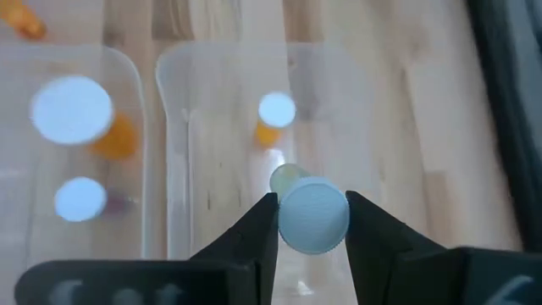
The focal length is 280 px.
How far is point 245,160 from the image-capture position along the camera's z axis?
25.4 centimetres

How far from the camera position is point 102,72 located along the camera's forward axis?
250mm

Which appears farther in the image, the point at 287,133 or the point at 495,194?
the point at 495,194

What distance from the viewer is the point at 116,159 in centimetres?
23.2

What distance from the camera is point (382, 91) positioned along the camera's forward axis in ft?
0.956

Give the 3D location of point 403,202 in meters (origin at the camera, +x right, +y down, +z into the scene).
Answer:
(0.130, 0.047, 0.270)

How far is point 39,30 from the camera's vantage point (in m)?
0.239

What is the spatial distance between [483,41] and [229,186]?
336mm

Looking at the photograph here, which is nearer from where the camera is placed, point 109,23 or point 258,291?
point 258,291

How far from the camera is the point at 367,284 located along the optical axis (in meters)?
0.066

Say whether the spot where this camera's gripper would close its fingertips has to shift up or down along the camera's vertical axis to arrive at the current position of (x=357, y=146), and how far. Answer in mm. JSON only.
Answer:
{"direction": "up", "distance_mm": 26}

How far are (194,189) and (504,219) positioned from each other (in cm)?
31.6

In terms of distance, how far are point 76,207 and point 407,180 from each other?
278 millimetres

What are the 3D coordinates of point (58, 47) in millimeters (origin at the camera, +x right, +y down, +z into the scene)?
(-197, -98, 248)

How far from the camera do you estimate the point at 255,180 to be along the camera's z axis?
0.251 meters

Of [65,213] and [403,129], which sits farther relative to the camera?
[403,129]

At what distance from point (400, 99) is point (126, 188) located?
0.931 ft

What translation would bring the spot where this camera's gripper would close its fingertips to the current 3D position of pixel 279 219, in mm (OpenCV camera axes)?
(-8, 3, -18)

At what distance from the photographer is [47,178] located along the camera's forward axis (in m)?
0.225

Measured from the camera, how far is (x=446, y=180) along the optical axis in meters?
0.282

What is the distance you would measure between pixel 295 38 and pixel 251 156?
135mm

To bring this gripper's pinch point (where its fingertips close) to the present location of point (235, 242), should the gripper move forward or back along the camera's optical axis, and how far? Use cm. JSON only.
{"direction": "back", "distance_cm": 4.4}

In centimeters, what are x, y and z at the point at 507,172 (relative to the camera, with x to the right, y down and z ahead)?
(25.3, 2.0, 29.2)

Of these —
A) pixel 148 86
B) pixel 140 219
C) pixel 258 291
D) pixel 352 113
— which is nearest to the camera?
pixel 258 291

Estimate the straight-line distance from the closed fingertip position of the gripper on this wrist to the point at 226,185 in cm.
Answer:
14.7

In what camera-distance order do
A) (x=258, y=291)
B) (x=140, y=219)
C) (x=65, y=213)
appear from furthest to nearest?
(x=140, y=219), (x=65, y=213), (x=258, y=291)

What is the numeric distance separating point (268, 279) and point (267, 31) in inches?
10.38
